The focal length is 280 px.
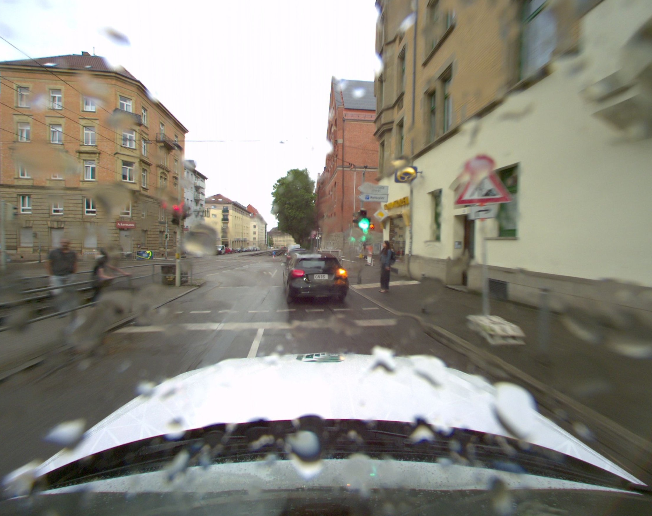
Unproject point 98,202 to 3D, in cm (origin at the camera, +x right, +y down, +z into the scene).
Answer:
(-2414, -577, 2901)

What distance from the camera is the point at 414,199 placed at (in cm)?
1219

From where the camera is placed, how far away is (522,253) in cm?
661

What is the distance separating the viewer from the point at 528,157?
6379 mm

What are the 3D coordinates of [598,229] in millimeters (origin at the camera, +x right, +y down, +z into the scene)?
(4614, -484, 4995)

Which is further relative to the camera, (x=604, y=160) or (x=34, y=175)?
(x=34, y=175)

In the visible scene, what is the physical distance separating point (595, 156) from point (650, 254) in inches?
70.5

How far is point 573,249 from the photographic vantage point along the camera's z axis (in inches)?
214

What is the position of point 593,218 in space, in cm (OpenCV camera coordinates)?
(461, -67, 507)

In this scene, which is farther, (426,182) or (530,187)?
(426,182)

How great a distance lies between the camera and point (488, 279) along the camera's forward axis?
7565 mm

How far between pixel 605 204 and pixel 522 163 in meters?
2.07

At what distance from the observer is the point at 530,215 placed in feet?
20.9

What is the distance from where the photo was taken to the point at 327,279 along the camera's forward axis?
7749 millimetres

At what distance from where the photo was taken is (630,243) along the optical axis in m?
4.54

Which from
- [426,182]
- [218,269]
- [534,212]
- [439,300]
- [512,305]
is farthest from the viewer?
[218,269]

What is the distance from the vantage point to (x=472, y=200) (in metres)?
4.67

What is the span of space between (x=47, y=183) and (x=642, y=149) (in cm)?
4181

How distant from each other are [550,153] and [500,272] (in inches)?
109

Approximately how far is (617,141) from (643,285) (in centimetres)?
225

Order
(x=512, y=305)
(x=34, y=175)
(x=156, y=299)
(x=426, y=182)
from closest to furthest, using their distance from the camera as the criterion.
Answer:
(x=512, y=305) < (x=156, y=299) < (x=426, y=182) < (x=34, y=175)

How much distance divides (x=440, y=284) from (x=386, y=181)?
753 cm

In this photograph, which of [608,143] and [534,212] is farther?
[534,212]
